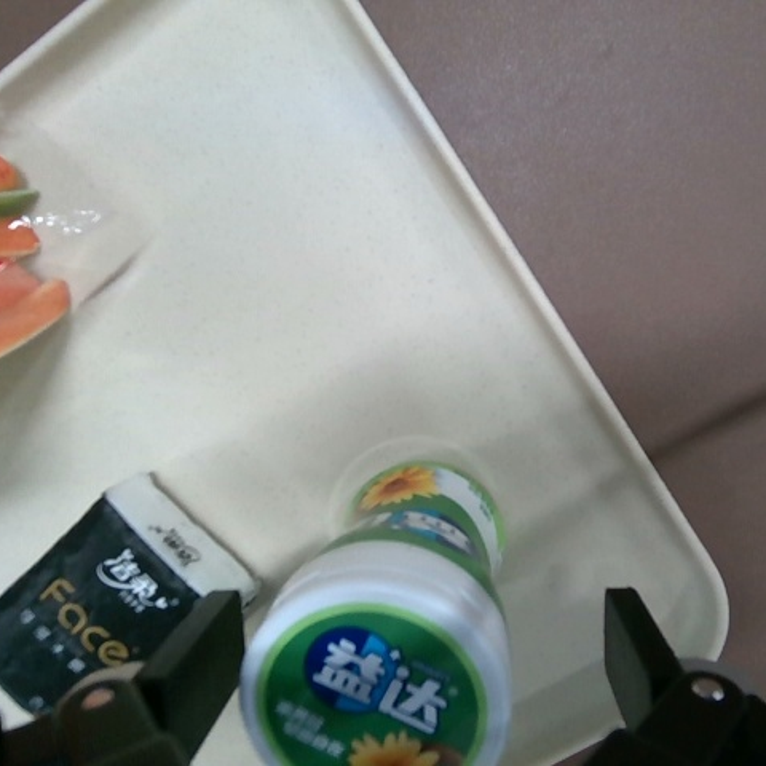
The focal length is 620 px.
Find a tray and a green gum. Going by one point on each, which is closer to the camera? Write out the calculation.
Tray: at (272, 318), depth ≈ 18.7 cm
Green gum: at (382, 671), depth ≈ 11.4 cm
Depths: 11.4 < 18.7
Closer to the camera: green gum
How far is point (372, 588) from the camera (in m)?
0.113
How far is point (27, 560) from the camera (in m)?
0.206
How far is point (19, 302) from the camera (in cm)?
17.5
